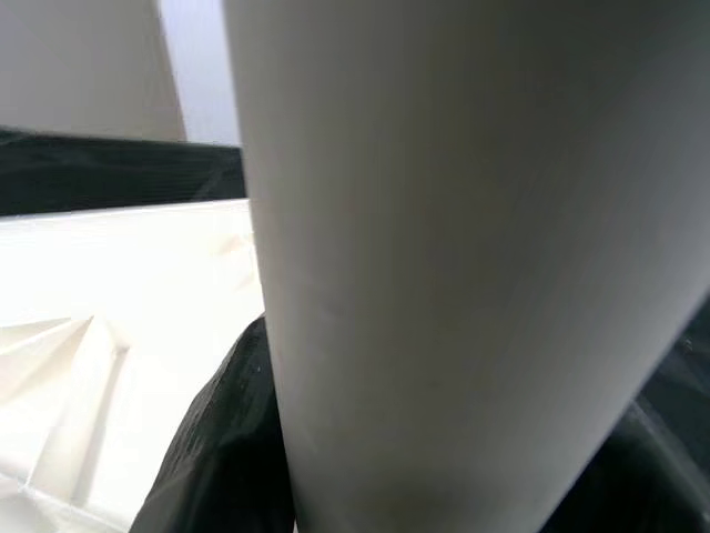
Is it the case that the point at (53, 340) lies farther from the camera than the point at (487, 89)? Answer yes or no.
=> yes
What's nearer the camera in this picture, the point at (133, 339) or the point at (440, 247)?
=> the point at (440, 247)
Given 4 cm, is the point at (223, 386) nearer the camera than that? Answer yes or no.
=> no
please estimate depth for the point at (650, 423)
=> approximately 6.1 cm
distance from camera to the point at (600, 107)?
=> approximately 4.0 cm
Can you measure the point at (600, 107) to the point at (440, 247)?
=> approximately 1.9 cm
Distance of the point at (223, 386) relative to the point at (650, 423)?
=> approximately 5.8 cm
